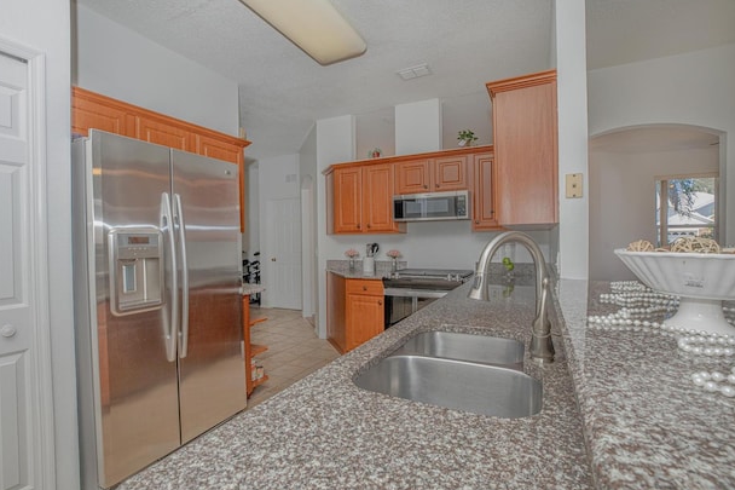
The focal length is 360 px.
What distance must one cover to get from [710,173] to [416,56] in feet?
17.0

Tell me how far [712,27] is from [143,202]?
13.3ft

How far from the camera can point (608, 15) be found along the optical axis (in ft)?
8.33

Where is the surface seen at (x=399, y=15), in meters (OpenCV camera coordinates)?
(0.21, -1.54, 2.44)

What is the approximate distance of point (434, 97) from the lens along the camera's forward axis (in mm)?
3966

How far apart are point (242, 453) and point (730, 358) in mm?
777

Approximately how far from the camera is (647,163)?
18.8 ft

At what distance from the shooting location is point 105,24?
94.6 inches

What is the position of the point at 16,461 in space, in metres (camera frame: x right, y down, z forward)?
(-1.51, 0.93, 1.51)

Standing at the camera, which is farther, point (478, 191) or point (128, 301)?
point (478, 191)

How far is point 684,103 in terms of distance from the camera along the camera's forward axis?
3.14 metres

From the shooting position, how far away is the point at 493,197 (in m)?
3.54

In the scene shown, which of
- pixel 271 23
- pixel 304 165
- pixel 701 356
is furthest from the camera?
pixel 304 165

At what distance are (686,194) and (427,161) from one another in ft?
14.6

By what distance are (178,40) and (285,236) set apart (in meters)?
4.01

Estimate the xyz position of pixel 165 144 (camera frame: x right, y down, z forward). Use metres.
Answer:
(-1.37, -0.68, 2.42)

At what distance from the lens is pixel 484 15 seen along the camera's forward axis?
2.47m

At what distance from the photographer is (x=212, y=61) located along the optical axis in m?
3.01

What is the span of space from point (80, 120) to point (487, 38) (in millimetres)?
2754

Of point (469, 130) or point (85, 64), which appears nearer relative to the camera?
point (85, 64)

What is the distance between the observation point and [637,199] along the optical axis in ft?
18.8

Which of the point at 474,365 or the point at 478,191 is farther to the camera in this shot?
the point at 478,191

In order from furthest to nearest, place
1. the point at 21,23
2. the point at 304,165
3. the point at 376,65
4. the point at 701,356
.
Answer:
the point at 304,165
the point at 376,65
the point at 21,23
the point at 701,356
